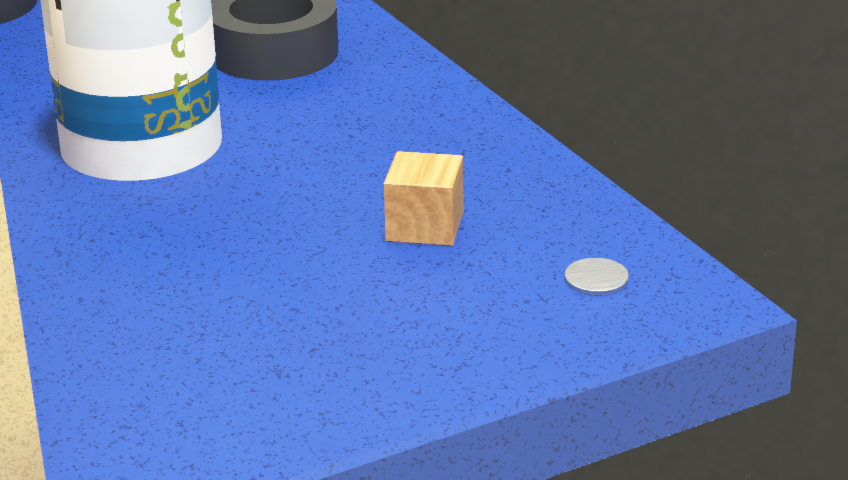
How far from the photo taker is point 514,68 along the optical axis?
1.331 metres

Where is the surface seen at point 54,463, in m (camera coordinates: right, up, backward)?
(-0.098, -0.059, -0.497)

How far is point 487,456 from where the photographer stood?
517 mm

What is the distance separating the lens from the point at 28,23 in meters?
0.751

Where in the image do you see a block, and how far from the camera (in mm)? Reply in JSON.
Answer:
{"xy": [423, 198], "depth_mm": 584}

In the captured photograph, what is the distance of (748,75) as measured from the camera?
1.077 m

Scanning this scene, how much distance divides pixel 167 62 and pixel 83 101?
0.104 feet

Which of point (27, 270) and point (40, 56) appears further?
point (40, 56)

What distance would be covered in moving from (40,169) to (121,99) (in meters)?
0.045

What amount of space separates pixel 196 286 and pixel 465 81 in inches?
6.56

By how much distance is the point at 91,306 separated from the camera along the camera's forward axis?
1.852 ft

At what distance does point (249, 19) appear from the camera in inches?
28.67

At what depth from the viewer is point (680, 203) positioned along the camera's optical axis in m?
1.178

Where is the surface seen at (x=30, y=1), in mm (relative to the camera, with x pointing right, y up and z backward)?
(-160, 97, -760)

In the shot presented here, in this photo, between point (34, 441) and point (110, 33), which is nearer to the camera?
point (34, 441)

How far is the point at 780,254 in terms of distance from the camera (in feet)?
3.587

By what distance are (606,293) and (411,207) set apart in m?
0.068
